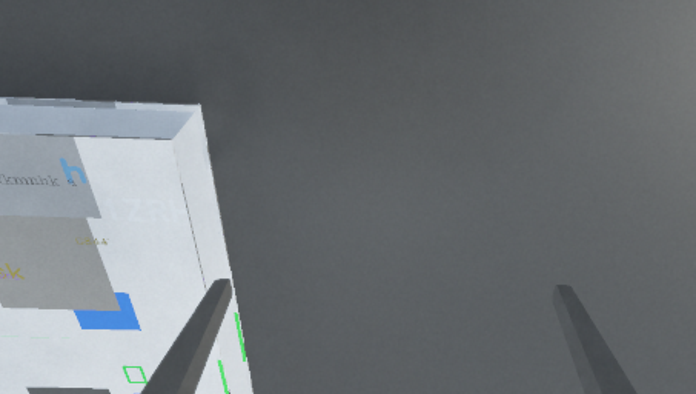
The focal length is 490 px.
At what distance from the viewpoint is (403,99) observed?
0.145 metres

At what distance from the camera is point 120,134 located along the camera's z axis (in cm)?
13.8

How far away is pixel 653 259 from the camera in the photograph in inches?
6.69

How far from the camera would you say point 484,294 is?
0.184 m

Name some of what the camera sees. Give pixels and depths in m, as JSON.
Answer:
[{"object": "book", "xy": [13, 265], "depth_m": 0.158}]

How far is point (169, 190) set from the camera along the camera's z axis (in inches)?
5.48

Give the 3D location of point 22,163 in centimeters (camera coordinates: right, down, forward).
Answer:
(-8.5, -0.8, 13.8)

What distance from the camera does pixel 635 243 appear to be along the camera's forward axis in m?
0.167

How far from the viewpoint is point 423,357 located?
20.6 cm

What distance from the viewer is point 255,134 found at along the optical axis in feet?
0.508
